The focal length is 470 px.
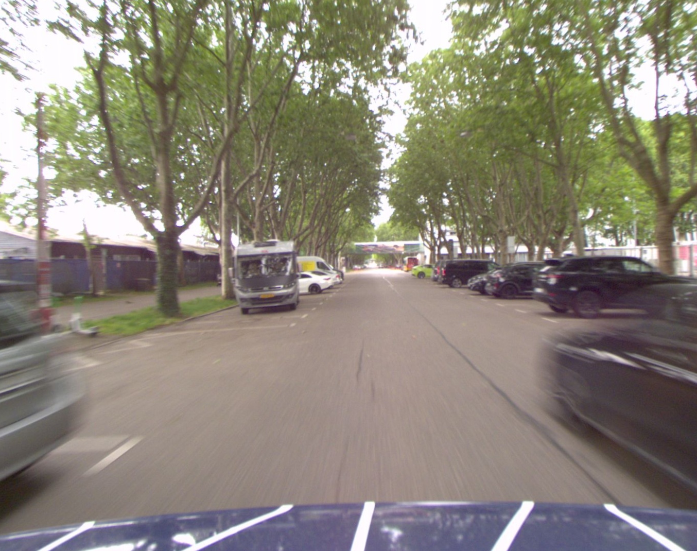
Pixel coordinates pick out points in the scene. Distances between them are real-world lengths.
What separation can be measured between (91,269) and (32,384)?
24012 mm

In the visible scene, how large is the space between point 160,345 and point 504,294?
14.3 m

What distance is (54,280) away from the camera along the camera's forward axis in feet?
77.4

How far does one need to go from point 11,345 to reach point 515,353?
7628 millimetres

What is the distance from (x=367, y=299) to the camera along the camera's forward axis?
2216 centimetres

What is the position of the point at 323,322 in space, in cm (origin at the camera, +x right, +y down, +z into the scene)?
(-71, 142, 1429)

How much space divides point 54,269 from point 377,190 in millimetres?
38467

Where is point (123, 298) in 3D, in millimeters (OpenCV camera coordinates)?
(-11988, 1222, 25886)

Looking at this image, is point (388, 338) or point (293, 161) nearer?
point (388, 338)

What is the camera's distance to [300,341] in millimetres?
10994

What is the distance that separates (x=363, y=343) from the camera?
33.2 feet

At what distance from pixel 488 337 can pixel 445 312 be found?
529 centimetres

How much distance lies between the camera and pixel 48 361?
3.62 metres

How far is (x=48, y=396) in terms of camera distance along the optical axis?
11.7 ft

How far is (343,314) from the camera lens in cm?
1628

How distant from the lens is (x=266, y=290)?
56.2 ft

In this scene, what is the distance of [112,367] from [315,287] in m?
19.3

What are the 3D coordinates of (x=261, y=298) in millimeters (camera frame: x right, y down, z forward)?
(-3075, 828, 17137)

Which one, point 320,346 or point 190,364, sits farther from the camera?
point 320,346

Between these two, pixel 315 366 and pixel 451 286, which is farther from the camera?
pixel 451 286

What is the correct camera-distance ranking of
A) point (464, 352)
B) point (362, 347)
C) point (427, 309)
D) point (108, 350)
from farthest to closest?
point (427, 309) > point (108, 350) > point (362, 347) > point (464, 352)

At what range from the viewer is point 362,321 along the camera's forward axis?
14.1 m

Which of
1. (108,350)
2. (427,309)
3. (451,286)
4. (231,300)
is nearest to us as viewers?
(108,350)
